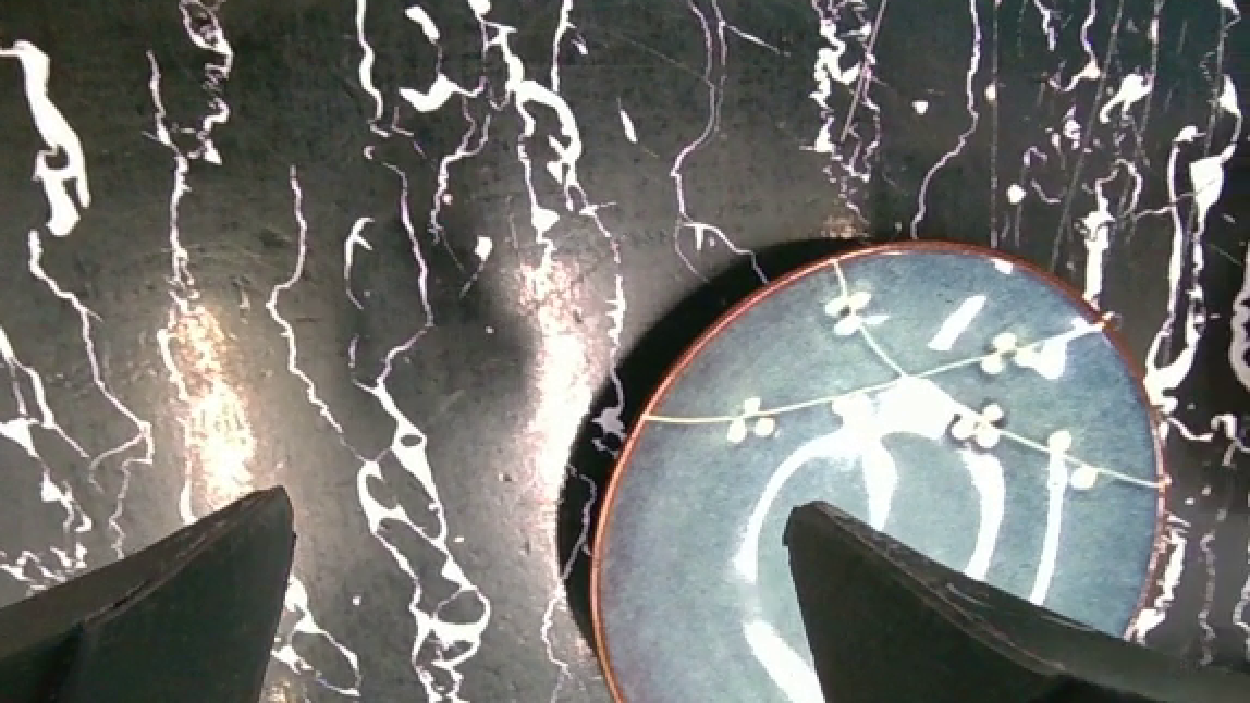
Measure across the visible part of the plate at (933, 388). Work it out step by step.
Physical size ≈ 20.6 cm
Edges: (615, 698), (1112, 338)
Size in pixels = √((1112 − 615)² + (698 − 338)²) = 614 px
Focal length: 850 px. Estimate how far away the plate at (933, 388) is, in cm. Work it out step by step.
Distance = focal length × physical size ÷ size in pixels = 850 × 20.6 ÷ 614 = 28.5 cm
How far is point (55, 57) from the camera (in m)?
0.234
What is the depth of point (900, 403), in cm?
29.4
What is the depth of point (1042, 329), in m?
0.284
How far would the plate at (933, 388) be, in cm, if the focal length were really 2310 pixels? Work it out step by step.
Distance = focal length × physical size ÷ size in pixels = 2310 × 20.6 ÷ 614 = 77.5 cm
